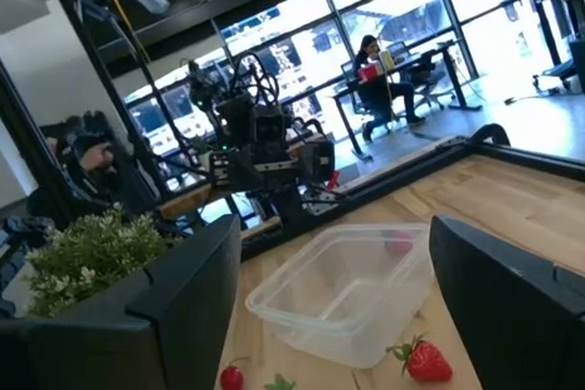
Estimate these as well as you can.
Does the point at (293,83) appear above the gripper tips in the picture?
Yes.
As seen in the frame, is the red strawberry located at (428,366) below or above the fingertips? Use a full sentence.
In the frame, the red strawberry located at (428,366) is below the fingertips.
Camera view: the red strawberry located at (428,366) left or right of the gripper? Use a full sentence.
The red strawberry located at (428,366) lies to the gripper's right.
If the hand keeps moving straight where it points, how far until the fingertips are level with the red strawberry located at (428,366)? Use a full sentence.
Along the gripper's pointing direction, the red strawberry located at (428,366) lies ahead of the fingertips by 6.0 in.
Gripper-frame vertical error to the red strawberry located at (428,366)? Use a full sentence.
For the arm to point straight at the red strawberry located at (428,366), its up/down shift in the tool frame is 8.3 in down.
